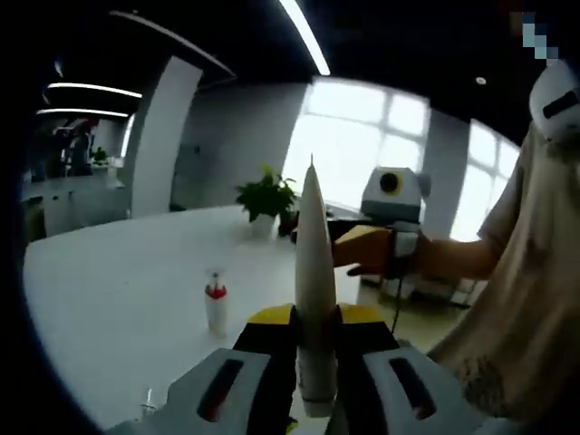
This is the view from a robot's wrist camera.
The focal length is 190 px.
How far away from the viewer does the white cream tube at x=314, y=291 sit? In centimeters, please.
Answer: 9.7 centimeters.
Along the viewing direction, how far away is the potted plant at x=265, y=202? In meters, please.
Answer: 1.016 meters.
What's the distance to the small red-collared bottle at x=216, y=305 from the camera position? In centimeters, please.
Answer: 32.3 centimeters.
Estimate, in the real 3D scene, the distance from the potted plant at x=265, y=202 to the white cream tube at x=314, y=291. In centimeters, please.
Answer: 96.0 centimeters.
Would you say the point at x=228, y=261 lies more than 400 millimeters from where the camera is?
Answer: Yes.
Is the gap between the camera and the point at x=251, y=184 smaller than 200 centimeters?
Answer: Yes.
